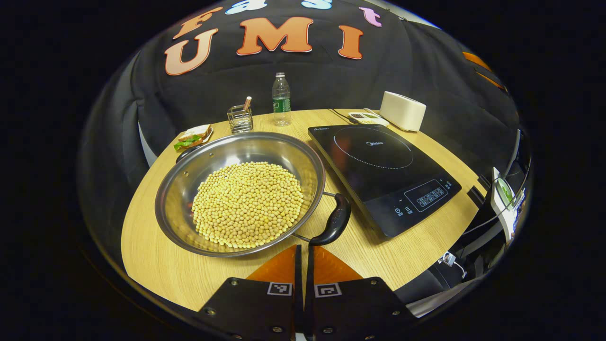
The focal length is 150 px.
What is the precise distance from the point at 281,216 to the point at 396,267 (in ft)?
0.659

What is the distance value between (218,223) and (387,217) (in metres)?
0.245

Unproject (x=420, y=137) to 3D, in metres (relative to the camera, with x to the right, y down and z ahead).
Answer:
(0.514, -0.173, 0.499)

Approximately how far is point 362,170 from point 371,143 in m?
0.119

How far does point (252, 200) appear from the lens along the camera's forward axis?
0.769 feet

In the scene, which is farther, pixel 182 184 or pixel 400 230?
pixel 182 184

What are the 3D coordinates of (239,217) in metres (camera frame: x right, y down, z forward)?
(-0.096, 0.077, 0.207)

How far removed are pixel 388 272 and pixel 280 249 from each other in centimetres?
16.8

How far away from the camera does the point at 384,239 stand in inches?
6.42

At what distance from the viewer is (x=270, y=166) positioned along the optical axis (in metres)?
0.298

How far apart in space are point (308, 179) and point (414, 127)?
597mm

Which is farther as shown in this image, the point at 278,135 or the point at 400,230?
the point at 278,135

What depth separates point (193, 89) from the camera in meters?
0.507

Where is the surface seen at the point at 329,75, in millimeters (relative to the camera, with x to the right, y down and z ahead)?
(143, -579, 636)

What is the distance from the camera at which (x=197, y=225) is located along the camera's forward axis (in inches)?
7.24

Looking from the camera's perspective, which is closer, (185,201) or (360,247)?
(360,247)

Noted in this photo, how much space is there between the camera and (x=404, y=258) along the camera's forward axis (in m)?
0.160

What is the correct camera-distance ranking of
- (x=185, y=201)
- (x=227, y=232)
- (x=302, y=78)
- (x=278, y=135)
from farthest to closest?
(x=302, y=78)
(x=278, y=135)
(x=185, y=201)
(x=227, y=232)

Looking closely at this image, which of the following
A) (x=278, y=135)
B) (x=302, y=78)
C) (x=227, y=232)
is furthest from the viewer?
(x=302, y=78)

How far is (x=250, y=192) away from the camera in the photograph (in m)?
0.247

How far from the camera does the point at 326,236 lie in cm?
13.6

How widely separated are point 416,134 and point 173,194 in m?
0.850

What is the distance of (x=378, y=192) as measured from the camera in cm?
21.1
